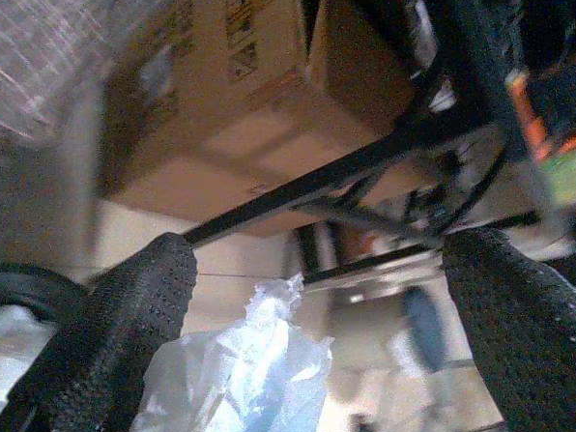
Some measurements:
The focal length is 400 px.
(1) Depth-wise, the spot at x=232, y=91 or the spot at x=528, y=368: which comes first?
[A] the spot at x=528, y=368
[B] the spot at x=232, y=91
Solution: A
(2) Check if the spot at x=522, y=418 is closer to camera than the spot at x=23, y=139.
[A] No
[B] Yes
Solution: B
(3) Depth of the spot at x=231, y=217 from the viewer?
[A] 305 millimeters
[B] 469 millimeters
Solution: B
(4) distance from camera to the spot at x=41, y=89?
[A] 144 millimeters
[B] 266 millimeters
Solution: B
